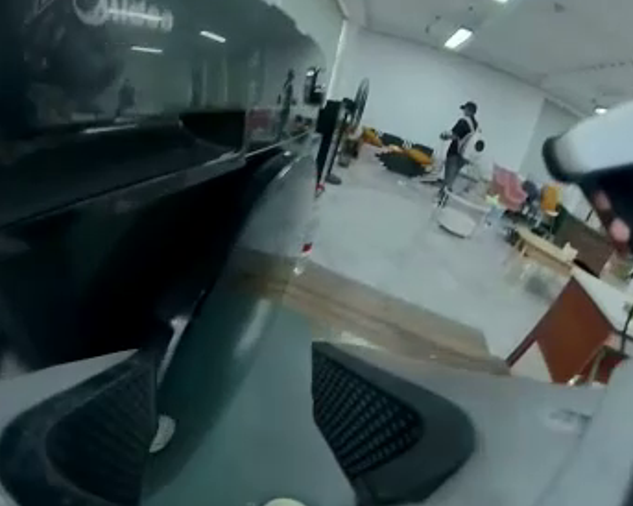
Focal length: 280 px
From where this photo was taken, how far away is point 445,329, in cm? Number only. 163.5
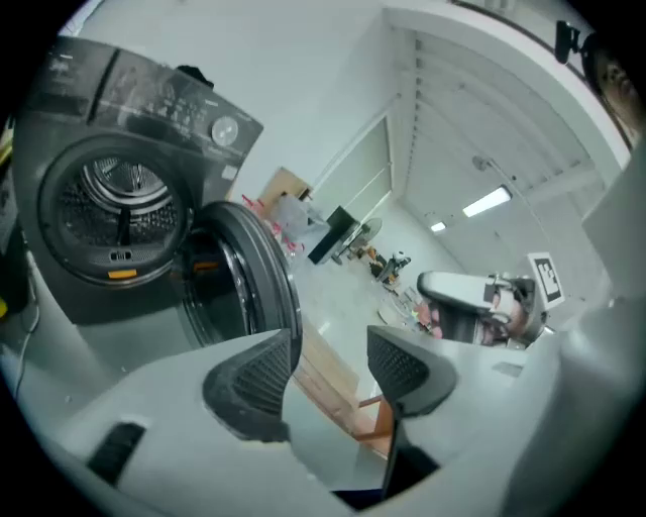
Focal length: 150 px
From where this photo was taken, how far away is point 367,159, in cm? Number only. 241.0
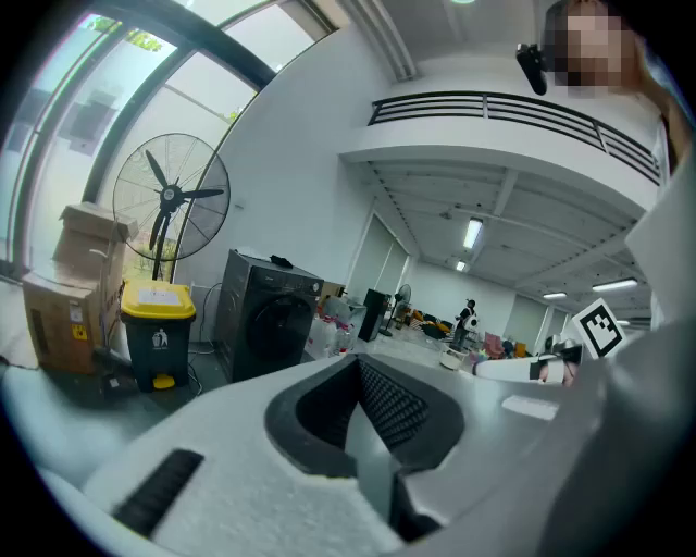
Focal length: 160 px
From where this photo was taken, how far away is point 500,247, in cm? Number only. 279.3
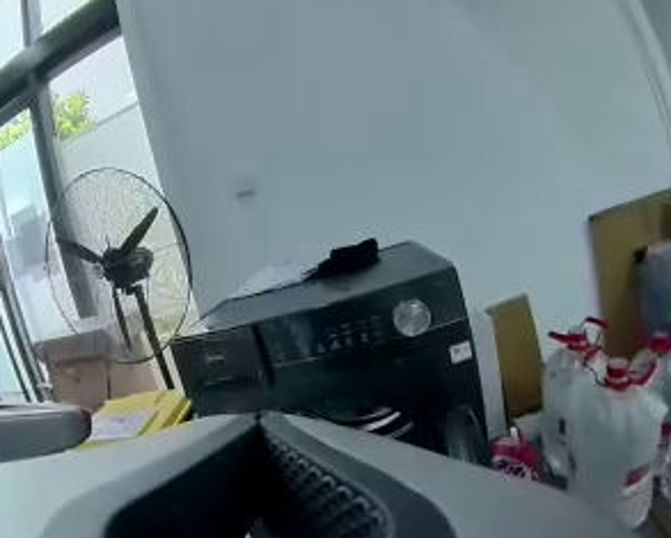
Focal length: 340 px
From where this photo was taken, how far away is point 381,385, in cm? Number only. 66.3
